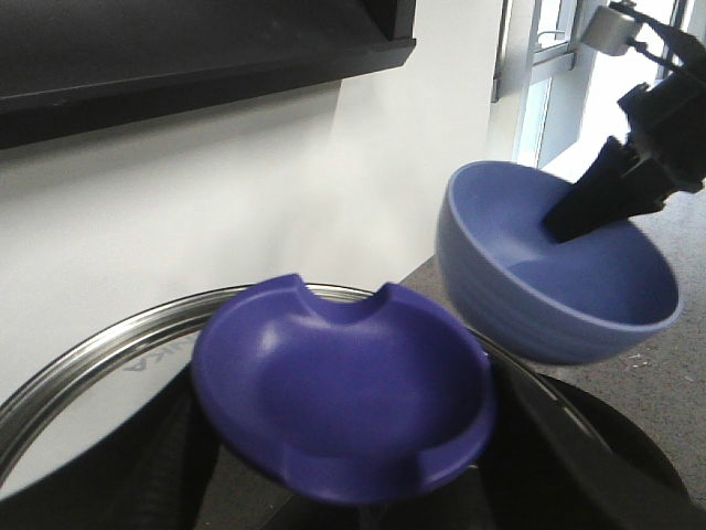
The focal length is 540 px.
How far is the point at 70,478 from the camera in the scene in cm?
6.9

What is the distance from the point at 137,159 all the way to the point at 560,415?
0.324 m

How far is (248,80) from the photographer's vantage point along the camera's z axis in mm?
327

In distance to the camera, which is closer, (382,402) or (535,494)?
(535,494)

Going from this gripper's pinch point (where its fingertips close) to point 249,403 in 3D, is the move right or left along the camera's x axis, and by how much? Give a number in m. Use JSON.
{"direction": "left", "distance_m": 0.019}

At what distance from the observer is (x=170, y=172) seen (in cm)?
37.6

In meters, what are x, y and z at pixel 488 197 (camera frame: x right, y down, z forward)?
(0.097, -0.033, 0.392)

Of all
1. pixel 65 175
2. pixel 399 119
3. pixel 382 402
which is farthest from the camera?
pixel 399 119

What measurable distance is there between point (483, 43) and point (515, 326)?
0.543 m

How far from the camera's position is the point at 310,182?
510 mm

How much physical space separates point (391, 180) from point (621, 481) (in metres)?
0.570

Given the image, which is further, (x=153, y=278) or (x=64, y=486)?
(x=153, y=278)

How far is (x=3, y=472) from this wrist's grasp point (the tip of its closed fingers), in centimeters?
9.3

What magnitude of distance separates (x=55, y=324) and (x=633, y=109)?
1.236 ft

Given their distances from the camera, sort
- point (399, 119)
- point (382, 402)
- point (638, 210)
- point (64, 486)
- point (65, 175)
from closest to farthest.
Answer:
point (64, 486)
point (382, 402)
point (65, 175)
point (638, 210)
point (399, 119)

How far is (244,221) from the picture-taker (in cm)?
45.1

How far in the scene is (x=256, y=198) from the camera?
1.496ft

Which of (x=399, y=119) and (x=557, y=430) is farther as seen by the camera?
(x=399, y=119)

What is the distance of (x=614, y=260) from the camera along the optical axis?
371mm

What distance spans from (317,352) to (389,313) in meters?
0.020

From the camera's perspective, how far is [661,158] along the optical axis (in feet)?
1.058

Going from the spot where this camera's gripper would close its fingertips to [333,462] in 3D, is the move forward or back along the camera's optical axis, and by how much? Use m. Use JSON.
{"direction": "back", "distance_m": 0.026}

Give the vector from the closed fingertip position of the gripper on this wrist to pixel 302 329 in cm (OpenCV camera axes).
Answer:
(-1.1, -1.4, 0.4)

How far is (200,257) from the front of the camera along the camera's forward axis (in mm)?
421

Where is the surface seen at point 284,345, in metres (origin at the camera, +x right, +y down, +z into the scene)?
(-0.015, 0.022, 0.117)

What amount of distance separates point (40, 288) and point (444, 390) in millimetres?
295

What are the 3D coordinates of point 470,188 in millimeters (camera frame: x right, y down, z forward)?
(81, -38, 378)
